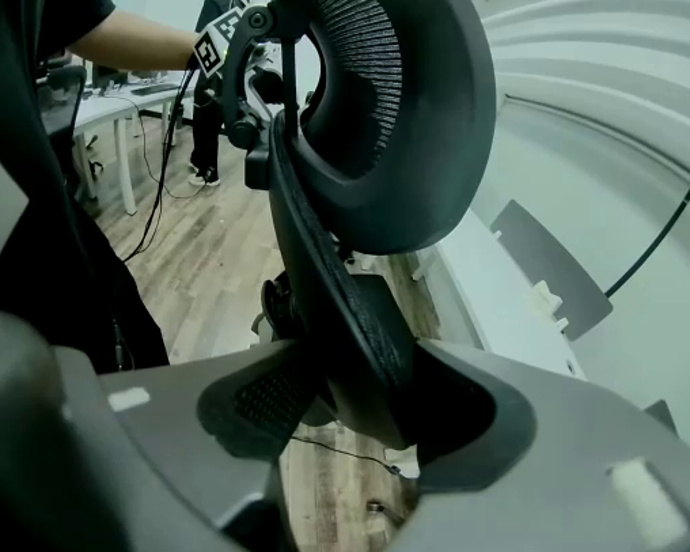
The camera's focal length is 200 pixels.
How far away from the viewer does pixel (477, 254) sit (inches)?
31 inches
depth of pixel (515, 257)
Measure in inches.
34 inches
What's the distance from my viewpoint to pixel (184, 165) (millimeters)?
1587 millimeters
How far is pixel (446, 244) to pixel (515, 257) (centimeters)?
51 centimeters
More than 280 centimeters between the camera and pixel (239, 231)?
no
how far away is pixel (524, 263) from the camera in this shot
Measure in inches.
32 inches
